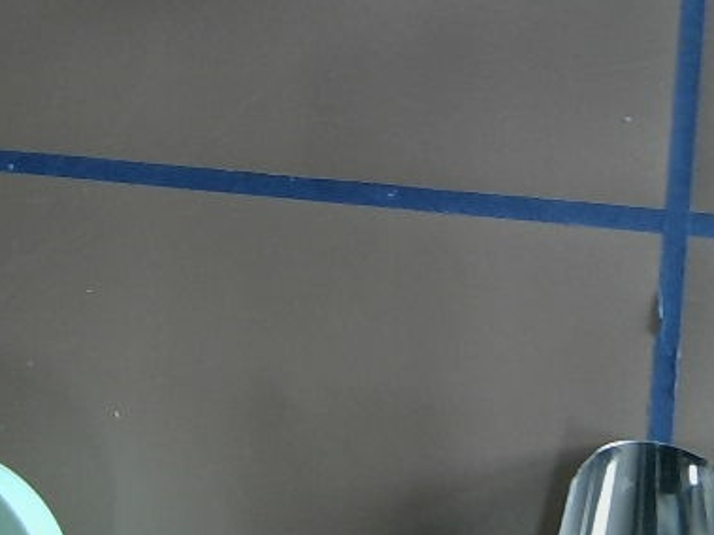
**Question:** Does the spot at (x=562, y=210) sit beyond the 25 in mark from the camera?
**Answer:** no

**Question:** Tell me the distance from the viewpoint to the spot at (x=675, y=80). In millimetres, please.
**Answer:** roughly 352 mm

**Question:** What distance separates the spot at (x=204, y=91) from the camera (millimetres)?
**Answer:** roughly 382 mm

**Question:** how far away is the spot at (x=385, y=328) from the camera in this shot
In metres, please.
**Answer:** roughly 0.368 m

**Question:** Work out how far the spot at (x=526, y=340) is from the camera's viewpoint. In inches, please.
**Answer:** roughly 14.2 in

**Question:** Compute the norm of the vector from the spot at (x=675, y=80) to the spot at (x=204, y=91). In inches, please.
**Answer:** roughly 7.9 in

